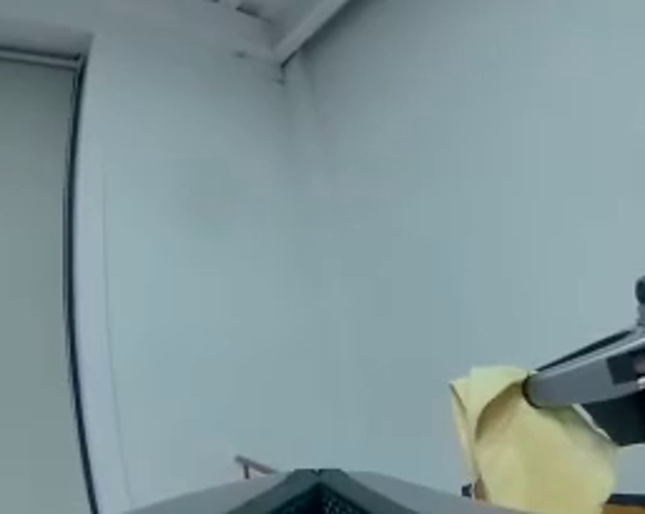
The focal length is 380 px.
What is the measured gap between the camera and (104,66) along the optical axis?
4.555ft

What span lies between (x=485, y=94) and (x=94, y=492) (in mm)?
2032

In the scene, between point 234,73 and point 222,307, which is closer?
point 222,307

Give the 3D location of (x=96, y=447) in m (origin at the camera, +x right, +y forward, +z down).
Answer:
(-0.770, 1.077, 0.646)

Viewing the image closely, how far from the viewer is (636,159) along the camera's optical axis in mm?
914

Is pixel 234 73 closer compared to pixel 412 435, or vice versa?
pixel 412 435

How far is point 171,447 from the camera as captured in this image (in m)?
1.224

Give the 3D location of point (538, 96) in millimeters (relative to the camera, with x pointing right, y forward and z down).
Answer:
(713, 1123, -537)

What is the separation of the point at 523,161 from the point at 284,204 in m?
1.056

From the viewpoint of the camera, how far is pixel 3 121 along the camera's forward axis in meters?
1.238

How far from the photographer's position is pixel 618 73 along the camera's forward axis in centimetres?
93.6

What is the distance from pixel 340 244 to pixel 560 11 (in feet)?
4.131

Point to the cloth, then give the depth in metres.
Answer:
[533,447], 0.224 metres

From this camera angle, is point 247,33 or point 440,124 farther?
point 247,33

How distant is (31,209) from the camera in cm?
125.7

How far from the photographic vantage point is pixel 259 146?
5.875 ft

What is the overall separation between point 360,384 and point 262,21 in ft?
6.378

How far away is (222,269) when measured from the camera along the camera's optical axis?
5.008 feet
